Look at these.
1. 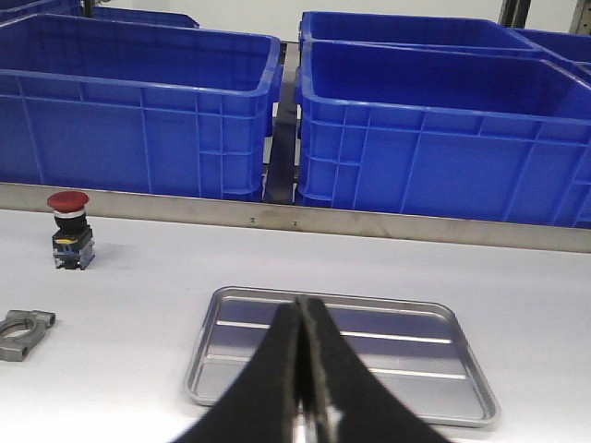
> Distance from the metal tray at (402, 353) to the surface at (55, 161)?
47.3 cm.
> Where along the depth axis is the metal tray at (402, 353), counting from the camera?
40.0 cm.
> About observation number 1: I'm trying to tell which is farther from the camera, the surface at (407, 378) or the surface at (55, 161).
The surface at (55, 161).
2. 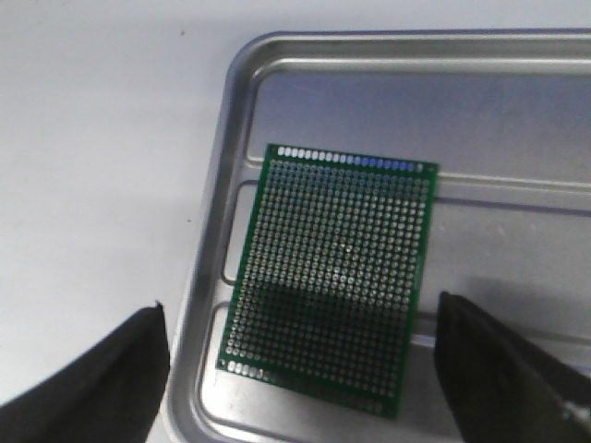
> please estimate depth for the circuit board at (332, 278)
15.1 cm.
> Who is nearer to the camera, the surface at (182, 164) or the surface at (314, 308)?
The surface at (314, 308).
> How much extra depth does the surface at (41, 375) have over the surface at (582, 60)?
2.6 cm.
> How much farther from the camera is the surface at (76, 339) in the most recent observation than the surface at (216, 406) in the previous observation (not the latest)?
10.2 cm.
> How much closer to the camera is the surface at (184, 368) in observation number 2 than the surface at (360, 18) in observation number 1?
93.6 cm.
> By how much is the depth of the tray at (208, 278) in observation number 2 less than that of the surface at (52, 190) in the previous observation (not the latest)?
42.9 cm.
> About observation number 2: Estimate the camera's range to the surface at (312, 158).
16.3 cm.
